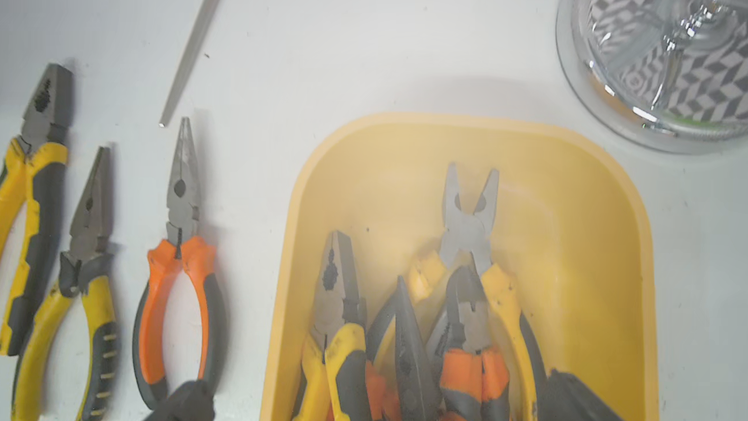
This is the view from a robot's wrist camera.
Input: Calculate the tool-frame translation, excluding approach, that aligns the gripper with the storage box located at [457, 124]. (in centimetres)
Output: 4.9 right; 2.5 up
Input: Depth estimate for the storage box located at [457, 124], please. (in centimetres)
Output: 18.5
